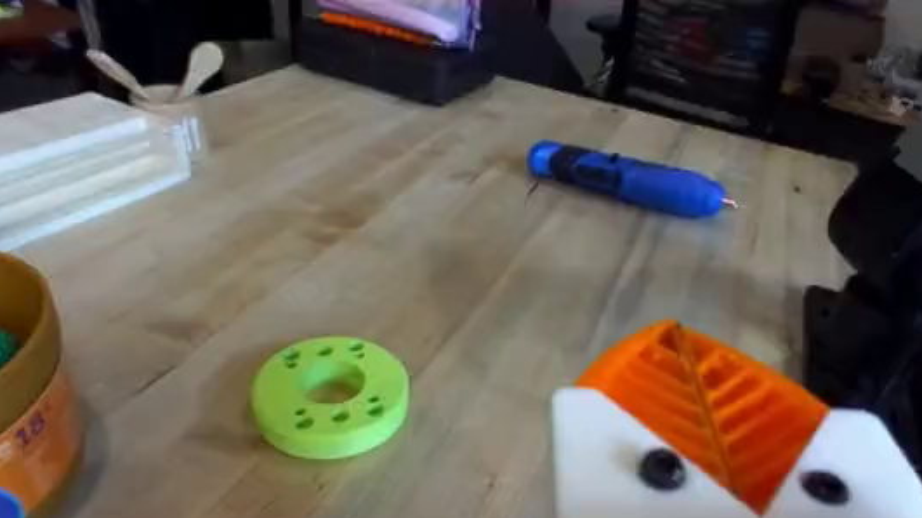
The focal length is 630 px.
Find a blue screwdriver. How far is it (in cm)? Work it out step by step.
Location: (629, 178)
Edges: (626, 202), (636, 159)
Apparent size = √((636 − 626)² + (202 − 159)²) = 44 px
Actual size ≈ 4.6 cm
Distance from the camera = focal length × actual size / apparent size = 630 × 4.6 / 44 = 65.9 cm
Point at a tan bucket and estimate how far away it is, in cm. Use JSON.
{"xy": [11, 433], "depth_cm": 25.9}
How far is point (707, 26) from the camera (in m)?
2.008
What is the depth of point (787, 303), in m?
0.573
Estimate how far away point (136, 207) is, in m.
0.555
